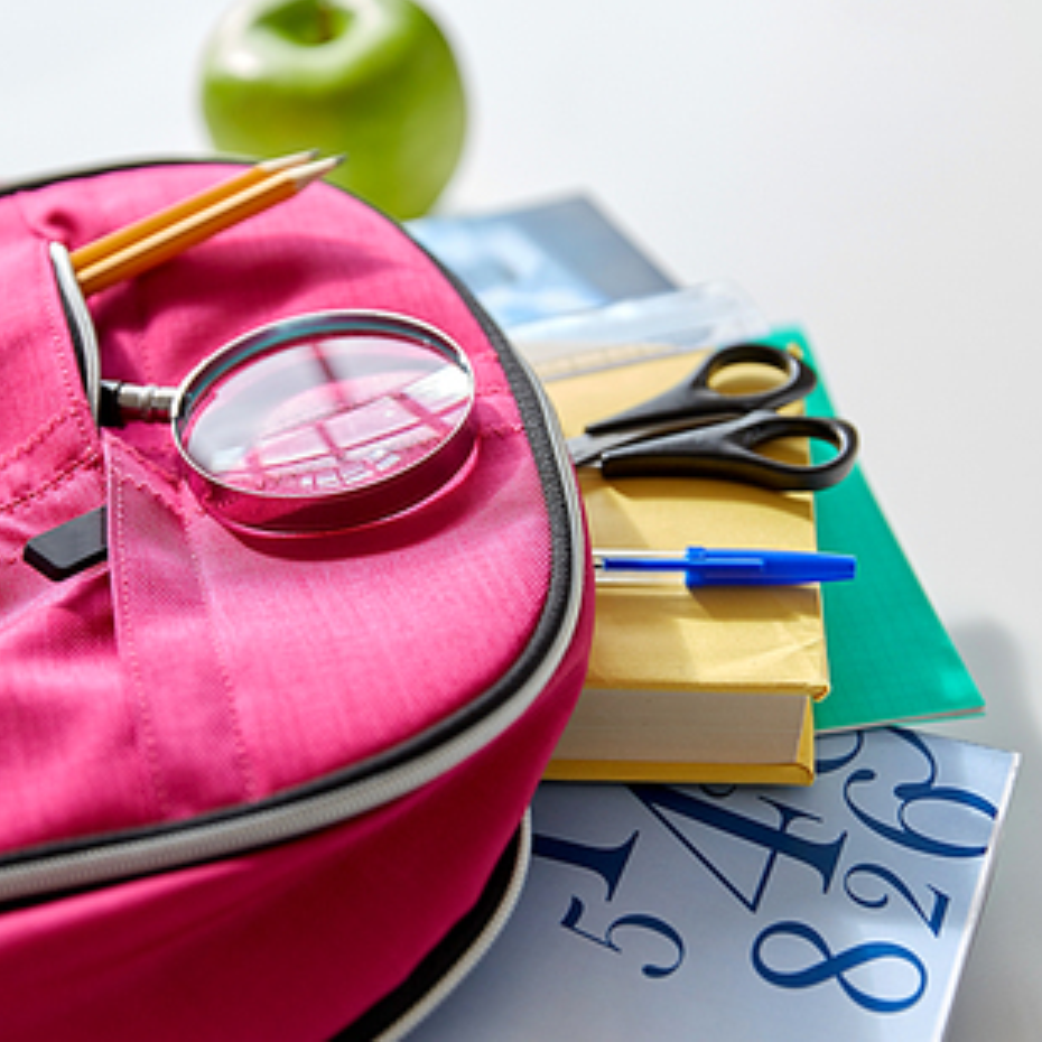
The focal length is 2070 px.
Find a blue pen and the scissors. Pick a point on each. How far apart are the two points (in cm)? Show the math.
Blue pen: pixel (724, 566), depth ≈ 61.2 cm
Scissors: pixel (720, 428), depth ≈ 65.1 cm
Gap across the image ≈ 4.3 cm
Depth gap = 65.1 - 61.2 = 3.9 cm
Straight-line distance = sqrt(gap across the image^2 + depth gap^2) = sqrt(4.3^2 + 3.9^2) = 5.8 cm
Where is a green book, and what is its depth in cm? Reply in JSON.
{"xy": [878, 610], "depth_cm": 66.7}
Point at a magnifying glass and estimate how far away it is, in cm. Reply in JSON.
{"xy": [314, 418], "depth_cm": 60.6}
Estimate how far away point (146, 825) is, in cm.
50.7
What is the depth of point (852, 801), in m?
0.615
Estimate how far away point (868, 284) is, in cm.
83.5
